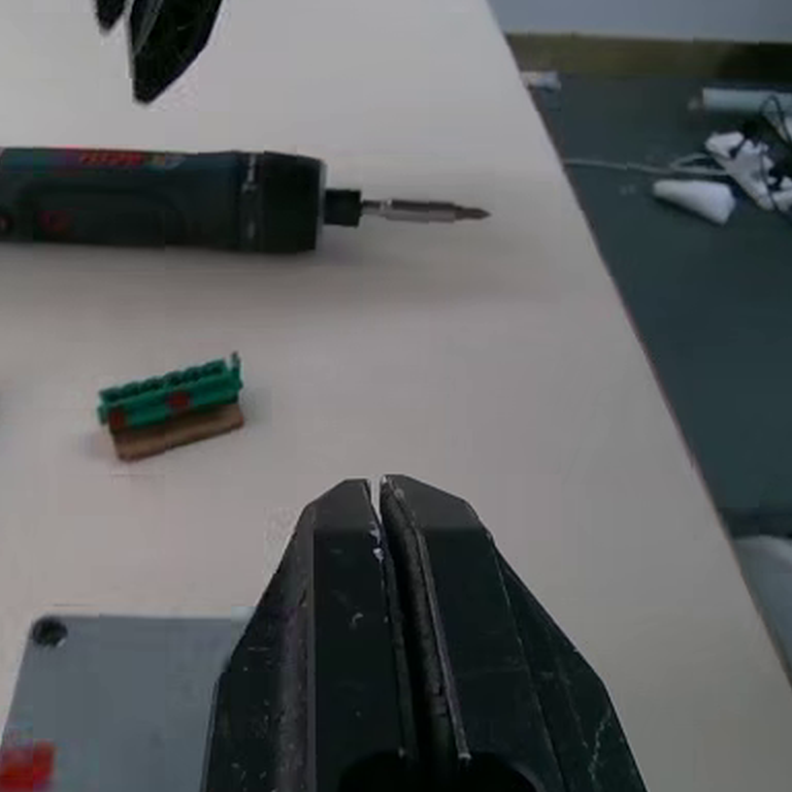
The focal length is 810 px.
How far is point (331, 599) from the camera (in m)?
0.068
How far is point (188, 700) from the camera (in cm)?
15.3
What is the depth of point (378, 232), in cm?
32.7
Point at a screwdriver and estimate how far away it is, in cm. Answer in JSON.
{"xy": [244, 203], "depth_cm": 29.8}
